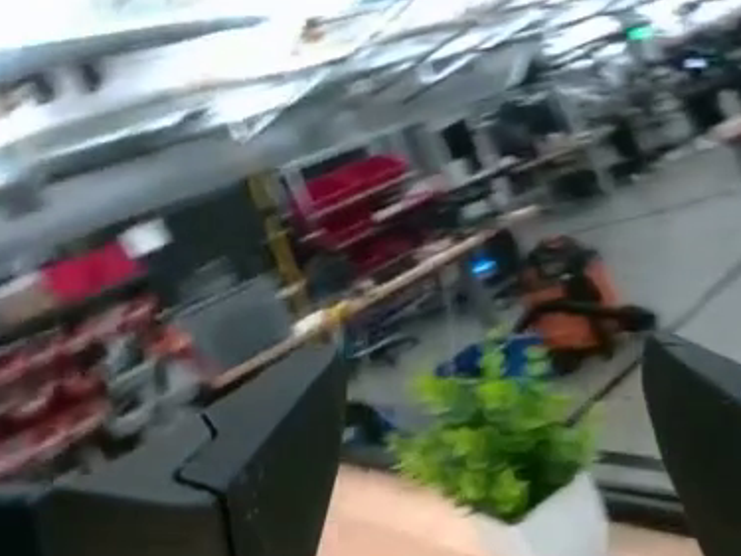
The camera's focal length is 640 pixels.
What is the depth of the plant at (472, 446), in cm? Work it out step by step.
Physical size ~ 10.9 cm
Endpoints: (415, 481), (561, 394)
Size in pixels = sqrt((561 - 415)**2 + (481 - 394)**2) = 170 px
Distance = focal length * physical size / size in pixels = 640 * 10.9 / 170 = 41.0 cm
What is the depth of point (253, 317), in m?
2.45
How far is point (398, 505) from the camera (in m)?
0.62
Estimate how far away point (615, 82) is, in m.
4.46
